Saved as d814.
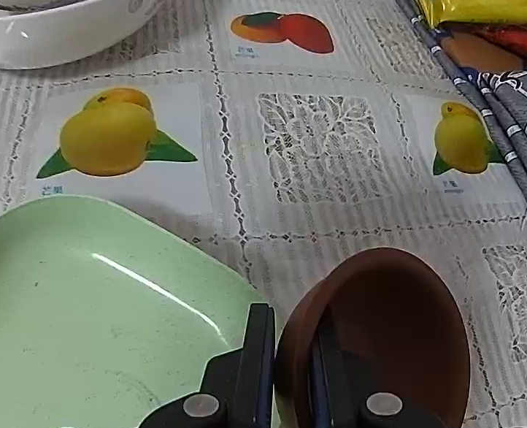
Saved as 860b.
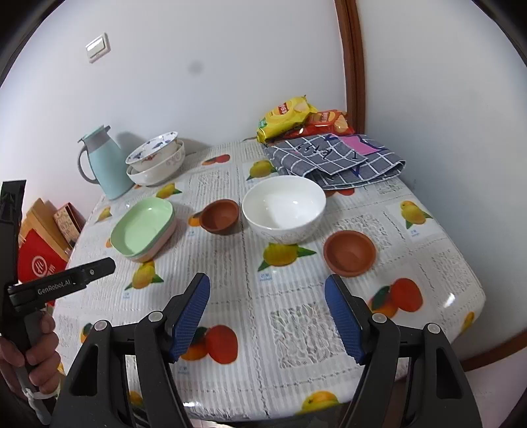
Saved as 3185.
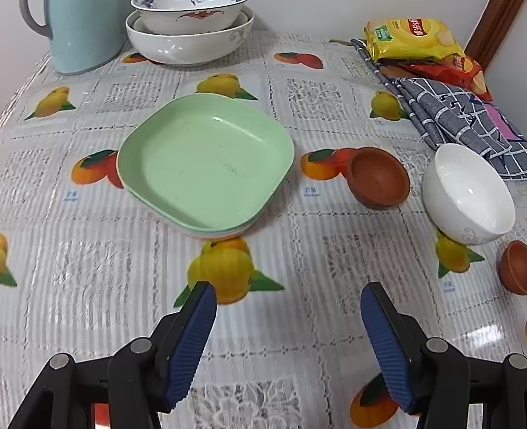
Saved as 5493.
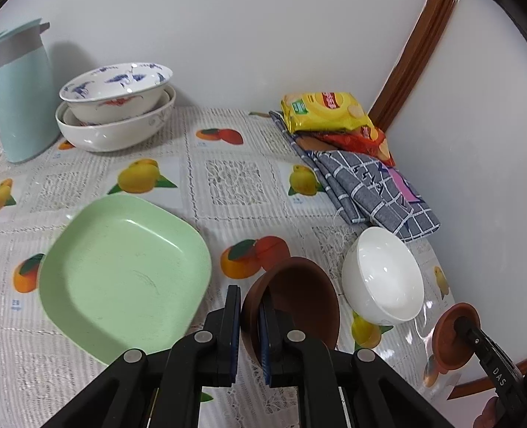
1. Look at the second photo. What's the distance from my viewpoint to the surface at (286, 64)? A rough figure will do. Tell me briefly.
About 489 millimeters from the camera.
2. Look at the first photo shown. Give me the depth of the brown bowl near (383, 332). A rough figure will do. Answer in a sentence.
It's roughly 128 millimeters from the lens.
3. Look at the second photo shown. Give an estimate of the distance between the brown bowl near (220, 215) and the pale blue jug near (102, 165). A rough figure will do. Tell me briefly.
~455 millimeters
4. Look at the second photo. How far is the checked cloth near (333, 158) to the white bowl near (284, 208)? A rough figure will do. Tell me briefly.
Close to 173 millimeters.
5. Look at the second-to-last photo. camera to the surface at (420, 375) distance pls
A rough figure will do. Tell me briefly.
Looks like 63 millimeters.
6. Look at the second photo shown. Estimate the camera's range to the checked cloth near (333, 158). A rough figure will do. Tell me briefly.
Around 405 millimeters.
